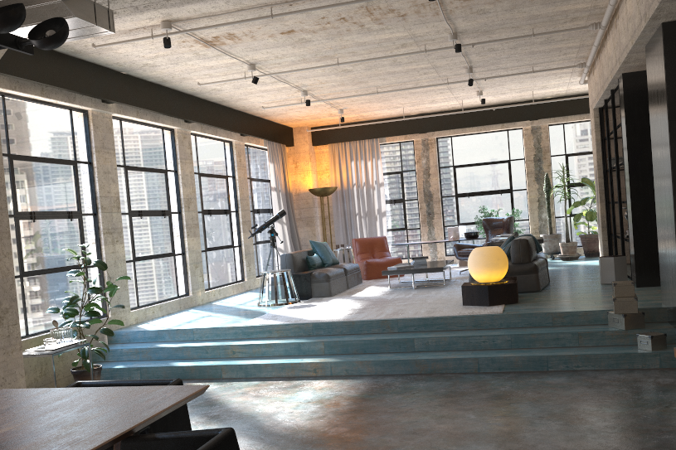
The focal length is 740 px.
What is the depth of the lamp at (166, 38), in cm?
729.4
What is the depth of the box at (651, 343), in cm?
667.9
